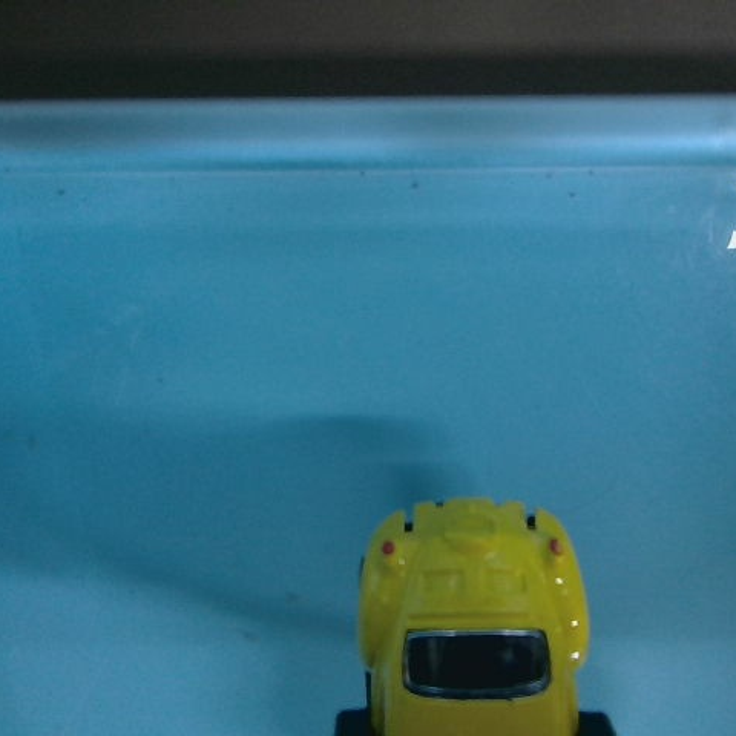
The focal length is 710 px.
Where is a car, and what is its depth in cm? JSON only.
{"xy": [473, 629], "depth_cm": 12.2}
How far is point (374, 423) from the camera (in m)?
0.18
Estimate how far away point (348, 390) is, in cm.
17.8
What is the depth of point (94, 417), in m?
0.18
